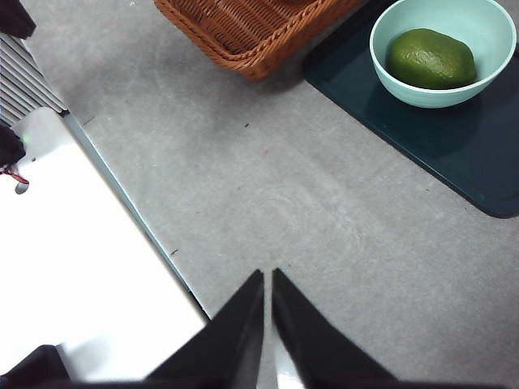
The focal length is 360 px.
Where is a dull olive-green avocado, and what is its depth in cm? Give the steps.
Location: (430, 59)
Edges: (388, 53), (474, 65)
Span in pixels = √((474 - 388)² + (65 - 53)²) = 87 px
Real span ≈ 7.6 cm
Depth = focal length · real span / span in pixels = 360 · 7.6 / 87 = 31.4 cm
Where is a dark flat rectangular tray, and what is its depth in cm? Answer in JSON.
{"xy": [454, 145], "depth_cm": 34.0}
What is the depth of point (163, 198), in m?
0.40
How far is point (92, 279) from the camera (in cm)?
37.4
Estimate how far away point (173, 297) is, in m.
0.35
